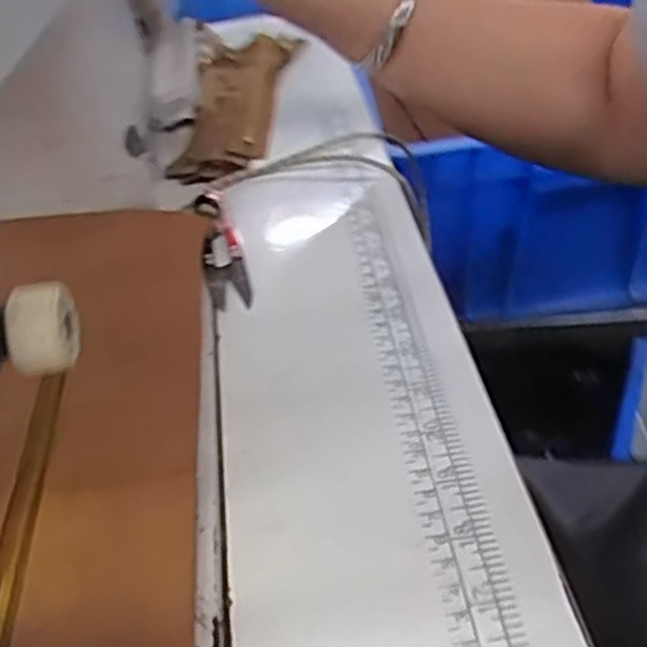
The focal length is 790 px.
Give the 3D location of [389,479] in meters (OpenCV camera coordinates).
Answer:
(0.025, 0.059, 0.299)

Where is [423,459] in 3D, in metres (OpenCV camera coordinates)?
(0.039, 0.052, 0.305)

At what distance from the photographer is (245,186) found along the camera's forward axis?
475 mm

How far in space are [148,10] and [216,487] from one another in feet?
1.11

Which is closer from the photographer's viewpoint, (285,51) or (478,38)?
(478,38)

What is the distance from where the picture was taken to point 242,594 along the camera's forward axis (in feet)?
0.87

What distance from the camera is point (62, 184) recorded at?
399 mm

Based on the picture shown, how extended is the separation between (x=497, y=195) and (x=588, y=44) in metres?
0.22

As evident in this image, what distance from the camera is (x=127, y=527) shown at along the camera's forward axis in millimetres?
295

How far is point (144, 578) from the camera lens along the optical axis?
27.9cm

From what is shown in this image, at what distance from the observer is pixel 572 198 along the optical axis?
2.249 ft

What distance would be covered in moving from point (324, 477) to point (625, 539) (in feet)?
0.79

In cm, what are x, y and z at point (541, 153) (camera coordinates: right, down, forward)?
(13.0, -10.2, 48.2)

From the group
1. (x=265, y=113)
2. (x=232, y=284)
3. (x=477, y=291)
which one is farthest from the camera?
(x=477, y=291)

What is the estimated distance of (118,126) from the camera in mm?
407

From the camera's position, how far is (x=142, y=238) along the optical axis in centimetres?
41.8

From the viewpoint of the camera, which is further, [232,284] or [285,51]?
[285,51]

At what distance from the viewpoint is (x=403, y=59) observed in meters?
0.46

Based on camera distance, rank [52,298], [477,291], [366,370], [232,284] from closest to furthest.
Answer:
[52,298], [366,370], [232,284], [477,291]

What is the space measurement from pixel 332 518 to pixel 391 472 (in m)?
0.03

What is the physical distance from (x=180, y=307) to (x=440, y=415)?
0.521 ft

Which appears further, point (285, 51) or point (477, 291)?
point (477, 291)

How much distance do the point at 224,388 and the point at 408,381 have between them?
80 mm
